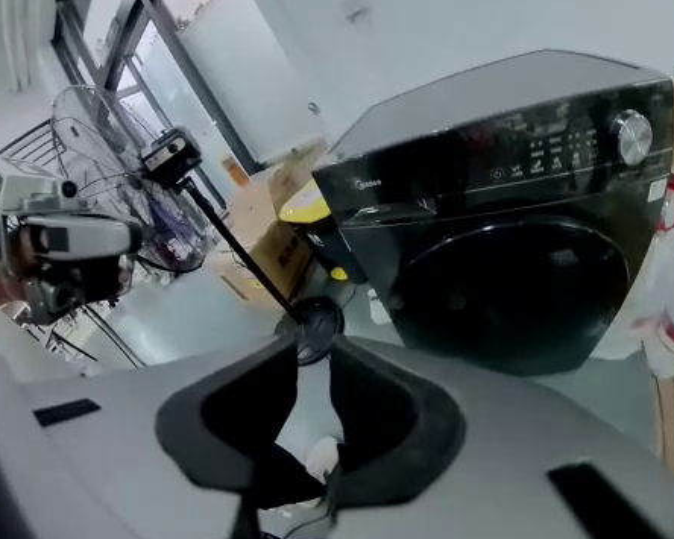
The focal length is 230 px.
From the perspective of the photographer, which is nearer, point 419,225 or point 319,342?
point 419,225

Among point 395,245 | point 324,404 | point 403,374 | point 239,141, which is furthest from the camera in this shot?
point 239,141

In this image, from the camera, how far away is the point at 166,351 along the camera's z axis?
67.18 inches

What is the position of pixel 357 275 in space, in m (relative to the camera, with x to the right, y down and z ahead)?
(0.118, 0.036, 1.338)

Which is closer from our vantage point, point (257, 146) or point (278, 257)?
point (278, 257)

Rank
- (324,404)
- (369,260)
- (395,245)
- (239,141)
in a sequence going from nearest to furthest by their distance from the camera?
(395,245) < (369,260) < (324,404) < (239,141)

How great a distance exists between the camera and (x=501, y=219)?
0.31 metres

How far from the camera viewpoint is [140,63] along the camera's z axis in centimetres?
118.5

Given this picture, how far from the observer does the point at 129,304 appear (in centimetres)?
293.9

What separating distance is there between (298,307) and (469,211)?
3.883ft

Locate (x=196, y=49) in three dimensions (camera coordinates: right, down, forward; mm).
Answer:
(-1021, -1594, 1026)

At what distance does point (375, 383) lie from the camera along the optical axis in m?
0.09

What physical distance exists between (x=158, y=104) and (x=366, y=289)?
2601 millimetres

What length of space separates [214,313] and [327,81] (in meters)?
1.86

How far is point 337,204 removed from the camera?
420mm

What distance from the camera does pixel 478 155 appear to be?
25.1 cm

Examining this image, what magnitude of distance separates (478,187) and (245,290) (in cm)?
143.6

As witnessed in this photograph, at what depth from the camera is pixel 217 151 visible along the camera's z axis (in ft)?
5.72

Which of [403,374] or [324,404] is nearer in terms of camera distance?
[403,374]

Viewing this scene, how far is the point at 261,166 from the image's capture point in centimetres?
170.7

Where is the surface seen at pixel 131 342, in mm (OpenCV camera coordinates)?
(-2318, 954, 2071)

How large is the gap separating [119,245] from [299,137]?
1559 mm

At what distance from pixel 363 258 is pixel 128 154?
385.6 centimetres
